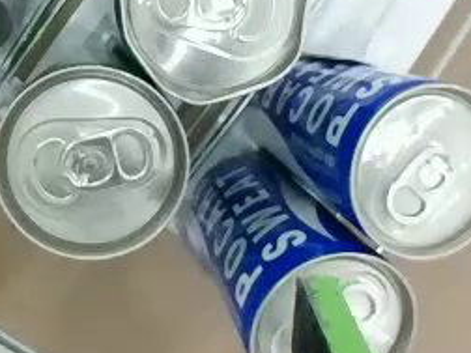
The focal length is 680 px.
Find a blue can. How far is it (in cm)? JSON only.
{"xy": [255, 226], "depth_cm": 22.1}
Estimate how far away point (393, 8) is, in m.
0.310
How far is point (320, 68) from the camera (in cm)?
25.4
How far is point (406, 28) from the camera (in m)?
0.313
